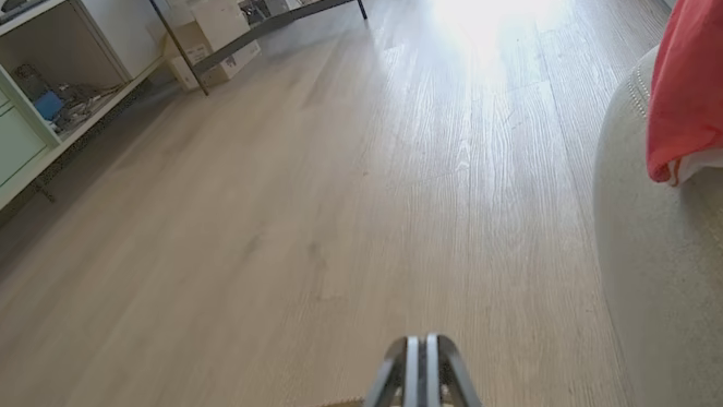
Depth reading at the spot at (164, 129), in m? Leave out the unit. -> 2.21
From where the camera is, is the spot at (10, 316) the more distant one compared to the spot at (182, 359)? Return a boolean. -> true
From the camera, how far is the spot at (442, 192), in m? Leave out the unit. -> 1.02
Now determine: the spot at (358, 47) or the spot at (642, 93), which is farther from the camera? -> spot at (358, 47)
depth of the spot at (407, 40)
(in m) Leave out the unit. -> 1.88
